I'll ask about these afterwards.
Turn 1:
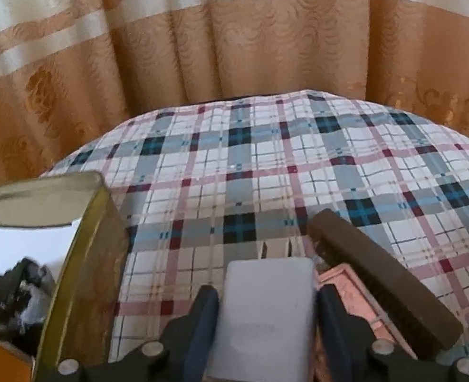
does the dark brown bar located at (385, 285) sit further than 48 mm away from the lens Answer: yes
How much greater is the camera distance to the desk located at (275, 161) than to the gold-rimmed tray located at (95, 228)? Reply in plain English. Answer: Taking the gold-rimmed tray located at (95, 228) as the reference, the desk located at (275, 161) is farther away by 89 mm.
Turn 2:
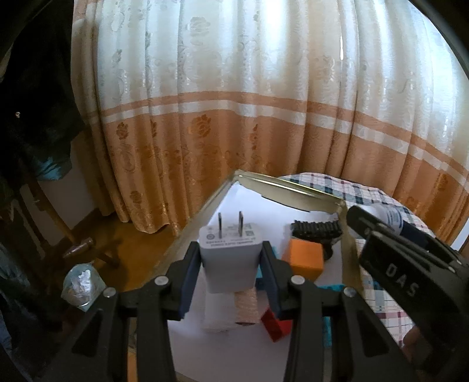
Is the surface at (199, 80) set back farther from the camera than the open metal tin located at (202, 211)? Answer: yes
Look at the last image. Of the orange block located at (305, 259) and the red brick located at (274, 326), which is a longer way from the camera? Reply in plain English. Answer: Of the orange block located at (305, 259) and the red brick located at (274, 326), the one sitting further away is the orange block.
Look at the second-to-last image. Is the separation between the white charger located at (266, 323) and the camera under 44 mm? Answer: no
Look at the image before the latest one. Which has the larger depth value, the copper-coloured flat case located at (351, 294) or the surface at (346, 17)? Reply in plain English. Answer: For the copper-coloured flat case located at (351, 294) versus the surface at (346, 17), the deeper object is the surface at (346, 17).
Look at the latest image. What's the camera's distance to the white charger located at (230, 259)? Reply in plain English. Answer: By my estimate, the white charger located at (230, 259) is 108 mm from the camera.
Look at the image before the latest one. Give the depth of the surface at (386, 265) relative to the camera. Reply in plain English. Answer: The surface at (386, 265) appears at a camera distance of 120 mm.
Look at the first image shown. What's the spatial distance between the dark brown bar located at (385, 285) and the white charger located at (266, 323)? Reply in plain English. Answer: The distance of the dark brown bar located at (385, 285) from the white charger located at (266, 323) is about 58 mm.
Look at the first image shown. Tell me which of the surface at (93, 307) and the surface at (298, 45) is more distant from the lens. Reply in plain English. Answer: Between the surface at (93, 307) and the surface at (298, 45), the greater distance from the camera belongs to the surface at (298, 45).
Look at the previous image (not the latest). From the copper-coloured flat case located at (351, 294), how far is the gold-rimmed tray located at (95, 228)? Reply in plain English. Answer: Measured point to point, the copper-coloured flat case located at (351, 294) and the gold-rimmed tray located at (95, 228) are 133 mm apart.
